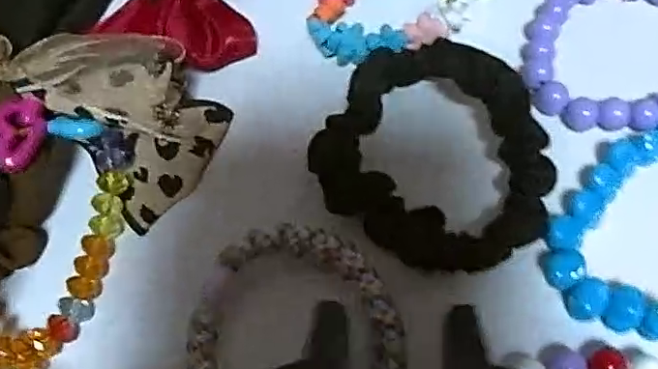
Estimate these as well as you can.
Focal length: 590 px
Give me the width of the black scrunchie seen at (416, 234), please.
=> 6.2 centimetres
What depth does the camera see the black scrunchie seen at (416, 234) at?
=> 14.2 centimetres
